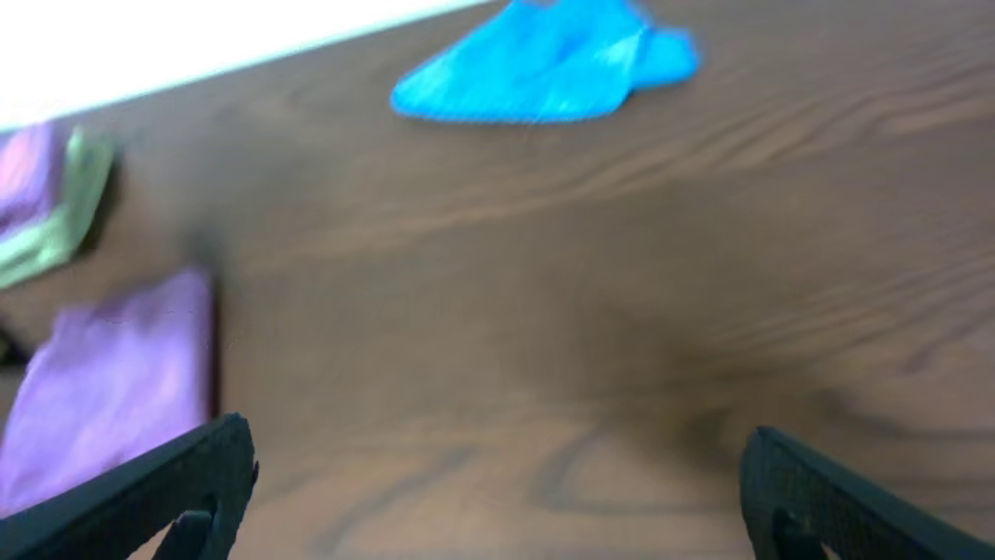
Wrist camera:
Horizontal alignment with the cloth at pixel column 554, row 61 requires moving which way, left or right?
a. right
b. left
a

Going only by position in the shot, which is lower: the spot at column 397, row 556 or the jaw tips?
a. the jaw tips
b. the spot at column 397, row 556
b

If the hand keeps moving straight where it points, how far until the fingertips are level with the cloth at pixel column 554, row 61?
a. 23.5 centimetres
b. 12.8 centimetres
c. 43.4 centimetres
c

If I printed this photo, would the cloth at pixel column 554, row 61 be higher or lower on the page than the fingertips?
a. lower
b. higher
b

